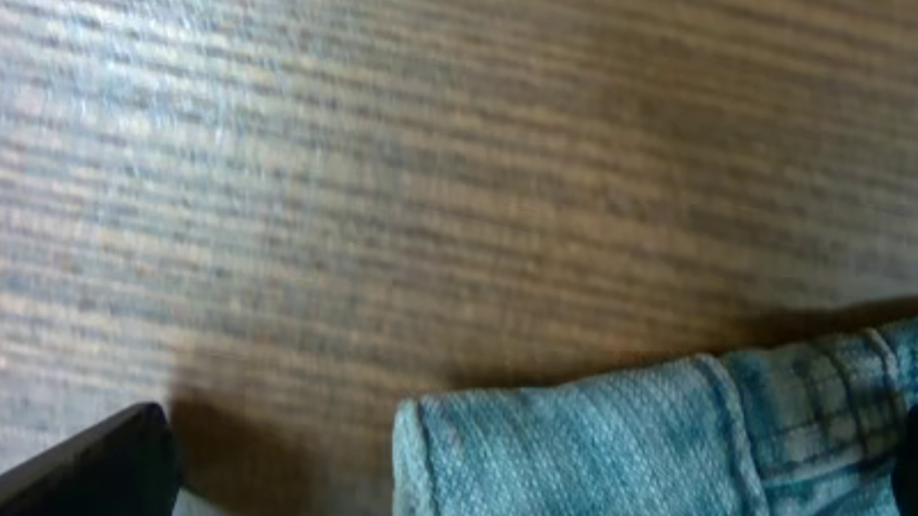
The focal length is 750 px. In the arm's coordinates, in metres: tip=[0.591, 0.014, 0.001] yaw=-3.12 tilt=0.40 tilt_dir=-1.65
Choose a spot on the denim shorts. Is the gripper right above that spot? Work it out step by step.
Denim shorts: at (689, 473)
Spot straight below the gripper: (532, 441)
Gap right in the picture ≈ 0.021 m
Gap up in the picture ≈ -0.004 m
Picture right, in the arm's axes = (cos(yaw), sin(yaw)) = (cos(-3.12), sin(-3.12)) = (-1.000, -0.022)
Picture up, in the arm's axes = (-sin(yaw), cos(yaw)) = (0.022, -1.000)
Move = gap right × picture right + gap up × picture up = 0.021 × (-1.000, -0.022) + (-0.004) × (0.022, -1.000) = (-0.021, 0.004) m
Goal = tip + move = (0.591, 0.014) + (-0.021, 0.004) = (0.570, 0.018) m
Distance to move = √((-0.021)² + 0.004²) = 0.021 m
Lined up (within 0.02 m)? 0.021 ≥ 0.02, so no
